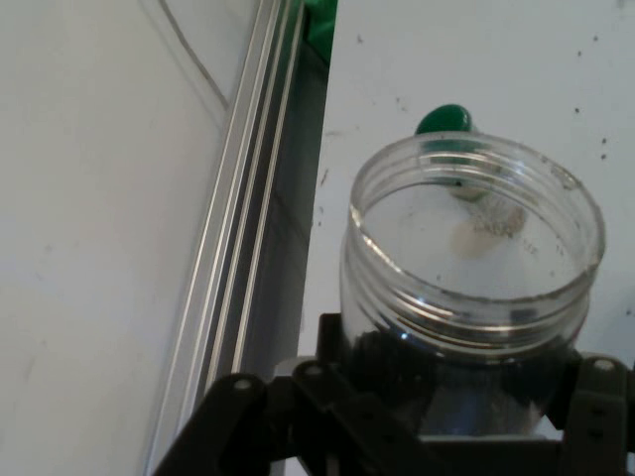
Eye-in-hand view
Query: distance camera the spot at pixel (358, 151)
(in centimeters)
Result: 57.0 cm
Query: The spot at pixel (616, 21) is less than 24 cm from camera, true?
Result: no
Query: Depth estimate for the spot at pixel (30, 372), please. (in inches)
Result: 20.7 in
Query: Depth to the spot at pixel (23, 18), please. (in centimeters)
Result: 62.4 cm
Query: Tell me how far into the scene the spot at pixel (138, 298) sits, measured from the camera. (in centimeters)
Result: 63.5 cm
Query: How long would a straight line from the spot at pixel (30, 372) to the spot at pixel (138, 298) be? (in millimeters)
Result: 135 mm
